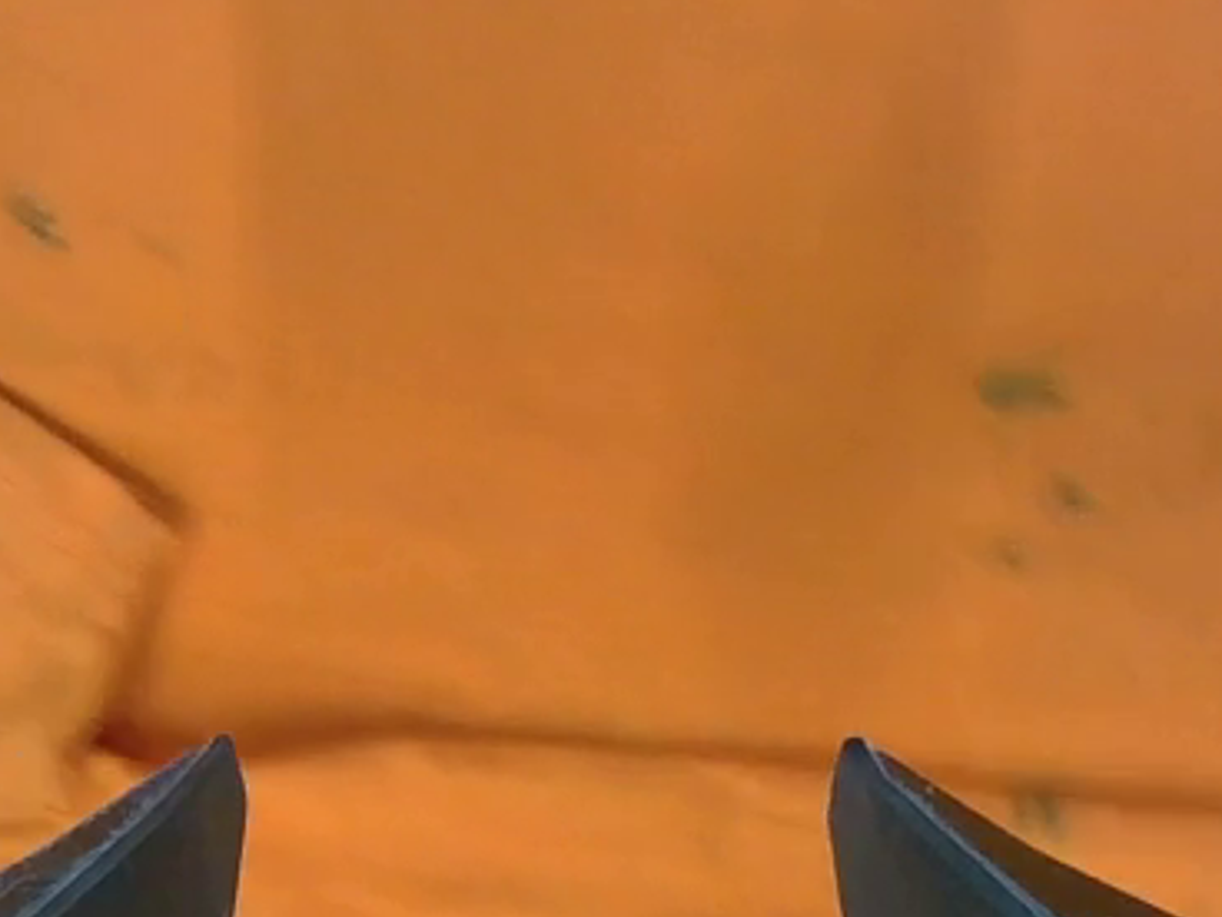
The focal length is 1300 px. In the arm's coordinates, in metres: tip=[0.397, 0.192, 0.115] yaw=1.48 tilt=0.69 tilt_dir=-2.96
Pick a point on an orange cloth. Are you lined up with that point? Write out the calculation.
Orange cloth: at (705, 290)
Where the gripper would land if it went straight down: (654, 600)
Gap right in the picture ≈ 0.009 m
Gap up in the picture ≈ 0.058 m
Picture right, in the arm's axes = (cos(yaw), sin(yaw)) = (cos(1.48), sin(1.48)) = (0.091, 0.996)
Picture up, in the arm's axes = (-sin(yaw), cos(yaw)) = (-0.996, 0.091)
Move = gap right × picture right + gap up × picture up = 0.009 × (0.091, 0.996) + 0.058 × (-0.996, 0.091) = (-0.057, 0.014) m
Goal = tip + move = (0.397, 0.192) + (-0.057, 0.014) = (0.340, 0.206) m
Length of the move = √((-0.057)² + 0.014²) = 0.059 m
Lined up (within 0.02 m)? 0.059 ≥ 0.02, so no
